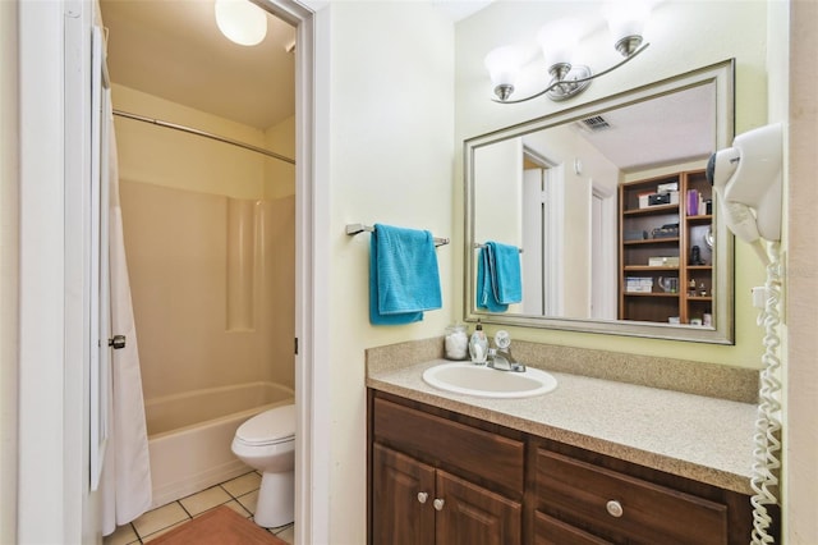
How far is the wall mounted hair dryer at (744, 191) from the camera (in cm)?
61.9
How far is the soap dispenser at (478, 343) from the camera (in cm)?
159.6
